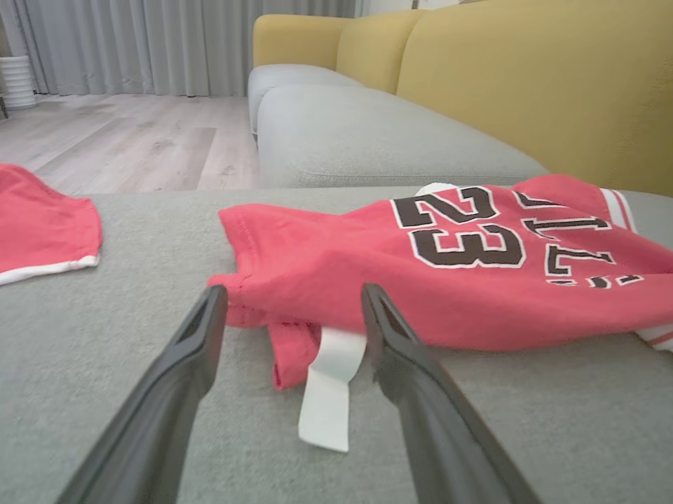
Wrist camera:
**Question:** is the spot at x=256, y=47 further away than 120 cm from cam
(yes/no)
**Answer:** Yes

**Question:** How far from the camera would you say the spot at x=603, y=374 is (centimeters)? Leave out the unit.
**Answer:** 20.8

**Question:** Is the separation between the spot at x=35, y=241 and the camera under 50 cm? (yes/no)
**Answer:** Yes

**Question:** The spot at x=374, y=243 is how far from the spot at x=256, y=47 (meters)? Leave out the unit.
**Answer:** 2.752

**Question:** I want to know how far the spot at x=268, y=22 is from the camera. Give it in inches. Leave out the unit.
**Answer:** 95.1

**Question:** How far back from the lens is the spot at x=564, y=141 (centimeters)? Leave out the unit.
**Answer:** 77.1

